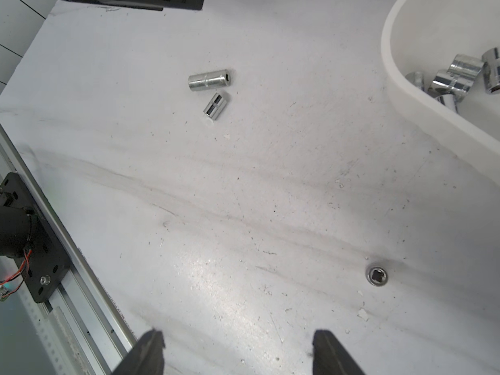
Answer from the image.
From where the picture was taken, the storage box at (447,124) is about one hundred seventy-four millimetres away.
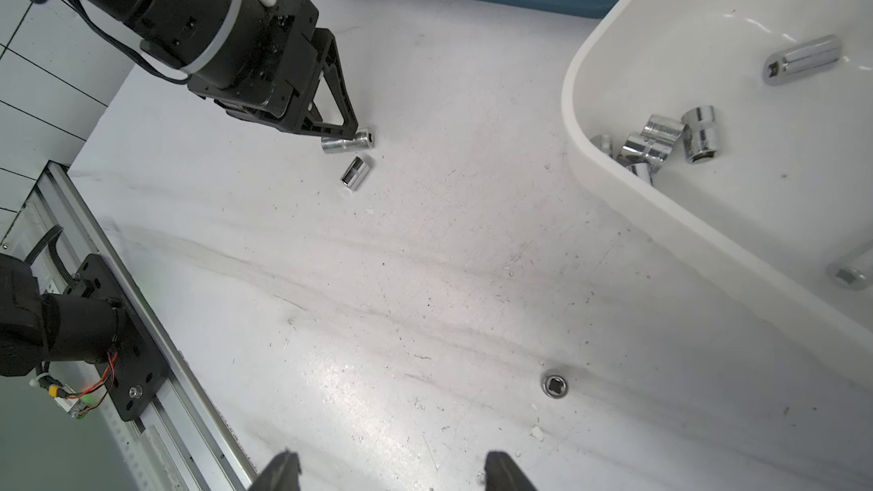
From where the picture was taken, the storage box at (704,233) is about one hundred fifty-eight millimetres away.
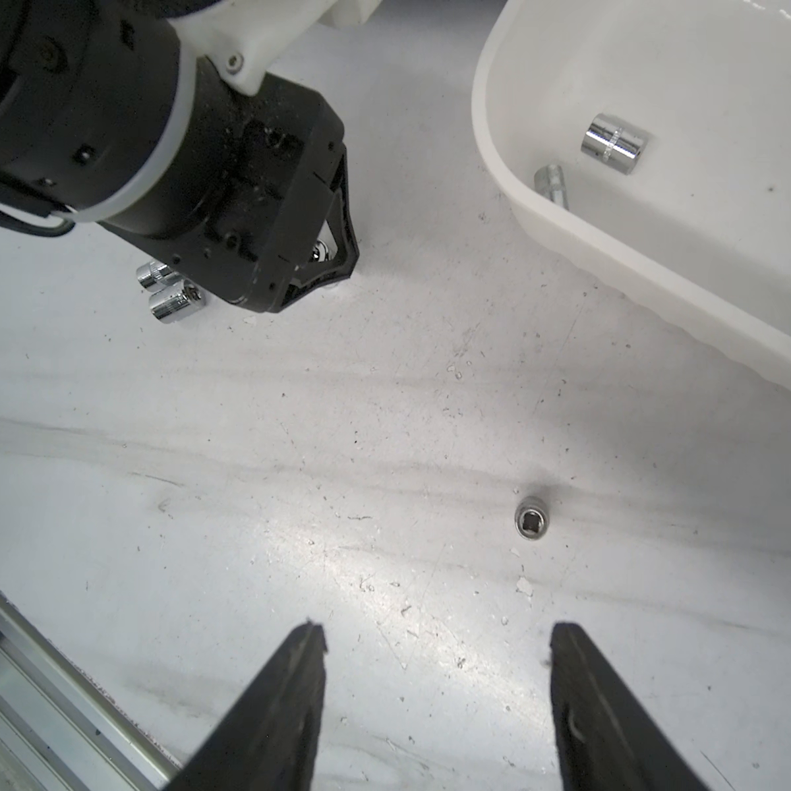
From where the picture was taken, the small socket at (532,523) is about one hundred ninety-seven millimetres away.
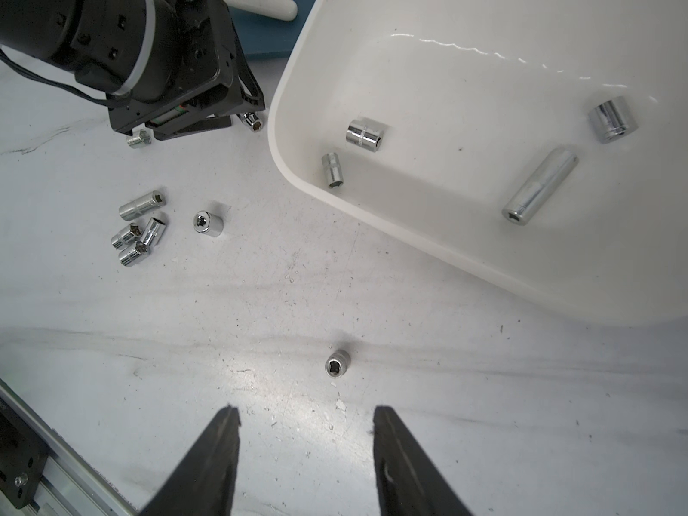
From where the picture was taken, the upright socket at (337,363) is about two hundred fourteen millimetres away.
